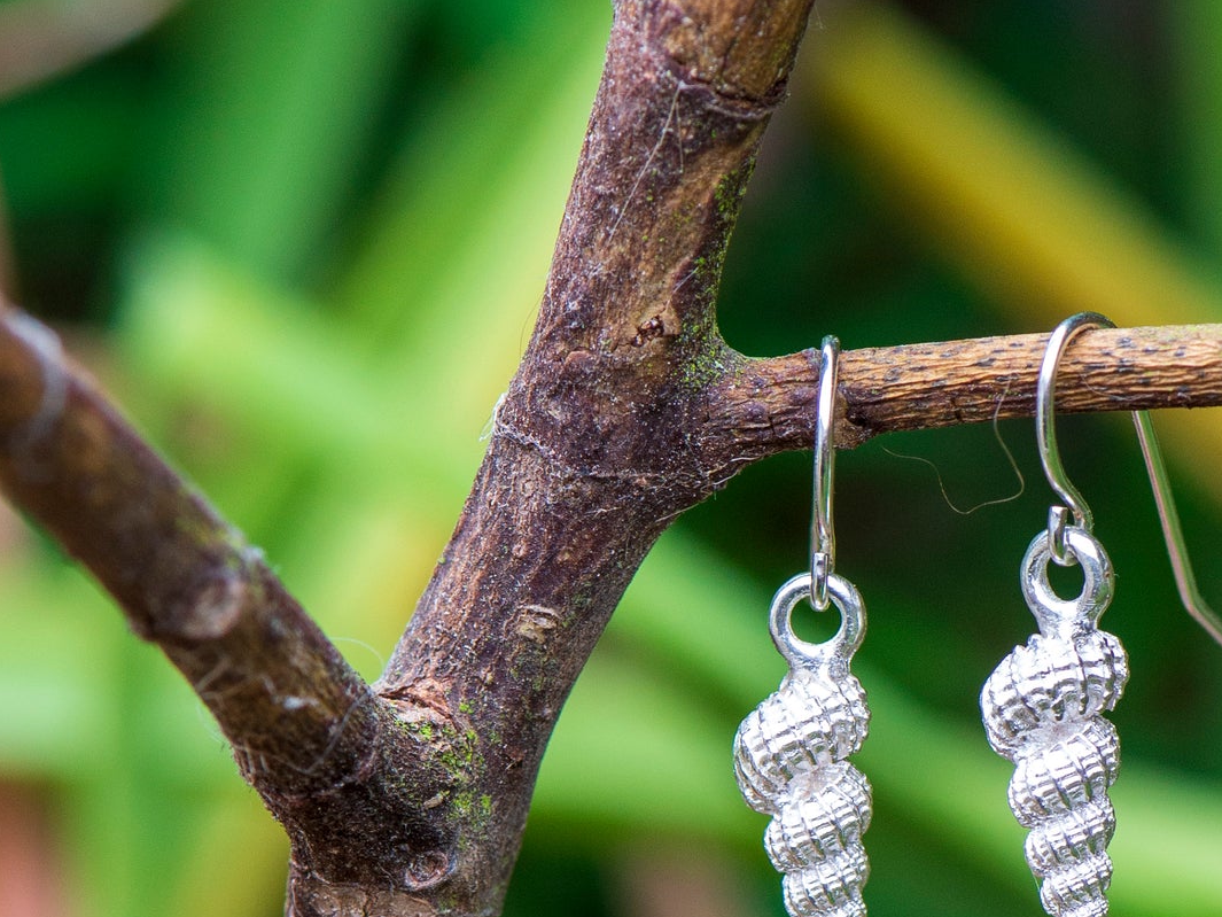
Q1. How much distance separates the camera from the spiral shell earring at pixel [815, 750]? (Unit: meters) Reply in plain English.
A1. Approximately 0.164 meters.

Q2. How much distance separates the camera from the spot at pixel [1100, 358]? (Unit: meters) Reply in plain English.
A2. Approximately 0.151 meters.

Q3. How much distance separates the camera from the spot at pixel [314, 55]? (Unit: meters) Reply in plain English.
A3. Approximately 0.376 meters.

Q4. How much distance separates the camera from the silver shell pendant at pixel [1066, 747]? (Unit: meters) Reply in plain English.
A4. Approximately 0.163 meters.

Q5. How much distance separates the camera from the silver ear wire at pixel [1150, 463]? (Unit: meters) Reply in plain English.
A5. Approximately 0.170 meters.

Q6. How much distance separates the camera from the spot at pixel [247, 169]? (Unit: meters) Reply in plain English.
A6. Approximately 0.371 meters.

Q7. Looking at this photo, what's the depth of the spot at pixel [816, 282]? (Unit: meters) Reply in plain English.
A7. The camera is 0.444 meters from the spot at pixel [816, 282].

